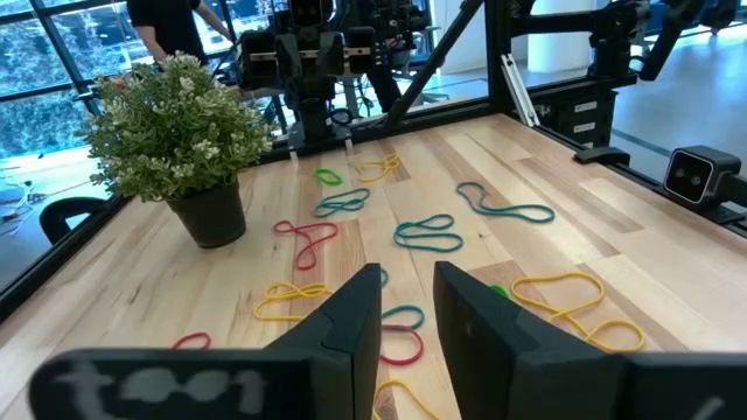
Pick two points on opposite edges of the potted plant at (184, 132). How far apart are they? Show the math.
True span ≈ 14.3 cm
Opposite edges: (143, 201), (215, 82)
Apparent span = √((215 - 143)² + (201 - 82)²) = 139 px
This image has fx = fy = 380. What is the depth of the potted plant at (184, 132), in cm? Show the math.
Distance = focal length × true span / apparent span = 380 × 14.3 / 139 = 39.1 cm
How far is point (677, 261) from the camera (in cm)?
31.1
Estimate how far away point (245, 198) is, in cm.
59.5
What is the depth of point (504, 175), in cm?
50.8
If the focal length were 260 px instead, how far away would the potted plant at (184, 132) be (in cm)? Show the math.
Distance = focal length × true span / apparent span = 260 × 14.3 / 139 = 26.7 cm
